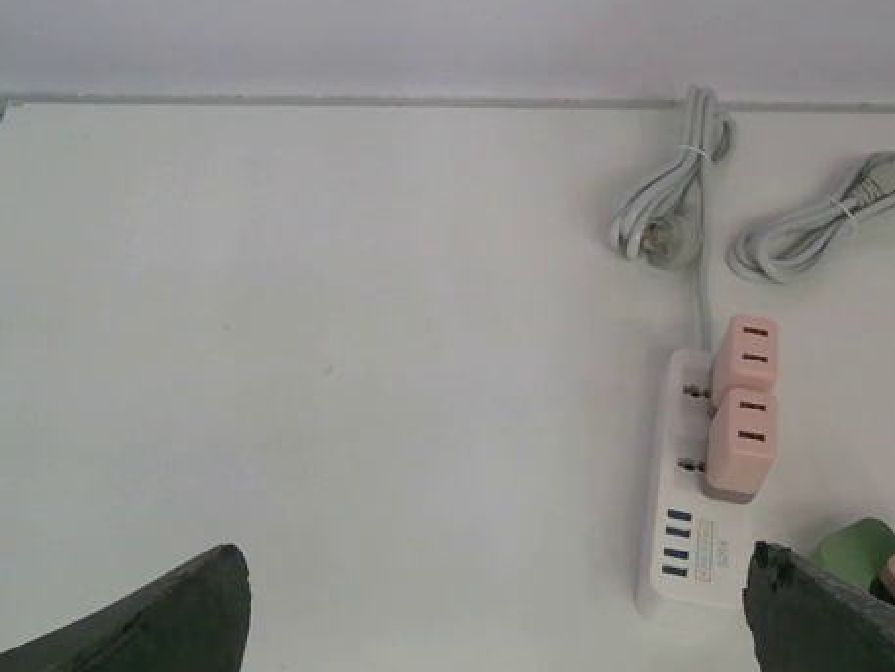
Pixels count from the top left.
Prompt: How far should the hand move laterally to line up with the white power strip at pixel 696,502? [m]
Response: right: 0.100 m

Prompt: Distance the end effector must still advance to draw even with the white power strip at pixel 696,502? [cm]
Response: approx. 17.7 cm

